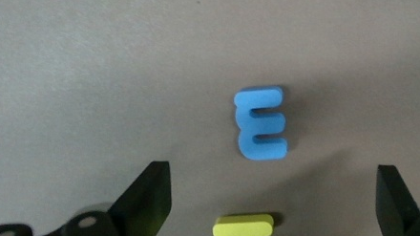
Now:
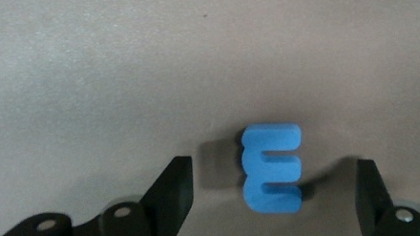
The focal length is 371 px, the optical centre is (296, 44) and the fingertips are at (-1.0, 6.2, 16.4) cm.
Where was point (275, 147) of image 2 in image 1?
[262, 105]
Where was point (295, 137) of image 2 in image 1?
[278, 95]
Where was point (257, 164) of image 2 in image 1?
[248, 120]
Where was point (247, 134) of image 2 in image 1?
[239, 95]
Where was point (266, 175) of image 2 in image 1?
[256, 129]
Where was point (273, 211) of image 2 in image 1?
[263, 158]
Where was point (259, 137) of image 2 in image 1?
[249, 97]
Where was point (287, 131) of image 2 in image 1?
[271, 91]
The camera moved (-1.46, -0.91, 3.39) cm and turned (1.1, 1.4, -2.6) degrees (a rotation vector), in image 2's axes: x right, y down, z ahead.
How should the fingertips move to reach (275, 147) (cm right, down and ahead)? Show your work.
In image 1: (262, 105)
Lens distortion: small
Corrected for the turn = (262, 105) rotated by (-1.1, -1.4, 2.6) degrees = (250, 111)
Shift in y = 111 − 147 = -36 px
Pixels from centre = 111 − 44 = 67 px
Depth = (focal length × move down − pixels from centre × move ahead) / shift = (371 × (-0.91) − 67 × 3.39) / (-36) = (-337.61 − 227.13) / (-36) = -564.74 / (-36) = 15.7 cm
Right of the camera = (x − centre x) × depth / focal length = (275 − 296) × 15.7 / 371 = -0.9 cm
Down from the camera = (y − centre y) × depth / focal length = (147 − 44) × 15.7 / 371 = 4.4 cm
Offset = (right, down, depth) − fingertips = (-0.9, 4.4, 15.7) − (-1.0, 6.2, 16.4) = (0.1, -1.8, -0.7) cm
Is that point where the fingertips would close? no
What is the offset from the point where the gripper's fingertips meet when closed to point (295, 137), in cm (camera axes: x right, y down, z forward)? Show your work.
In image 1: (278, 95)
Lens distortion: small
Corrected for the turn = (278, 95) rotated by (-1.1, -1.4, 2.6) degrees = (266, 101)
Shift in y = 101 − 137 = -36 px
Pixels from centre = 101 − 44 = 57 px
Depth = (focal length × move down − pixels from centre × move ahead) / shift = (371 × (-0.91) − 57 × 3.39) / (-36) = (-337.61 − 193.23) / (-36) = -530.84 / (-36) = 14.7 cm
Right of the camera = (x − centre x) × depth / focal length = (295 − 296) × 14.7 / 371 = 0.0 cm
Down from the camera = (y − centre y) × depth / focal length = (137 − 44) × 14.7 / 371 = 3.7 cm
Offset = (right, down, depth) − fingertips = (0.0, 3.7, 14.7) − (-1.0, 6.2, 16.4) = (1.0, -2.5, -1.7) cm
Is that point where the fingertips would close? no
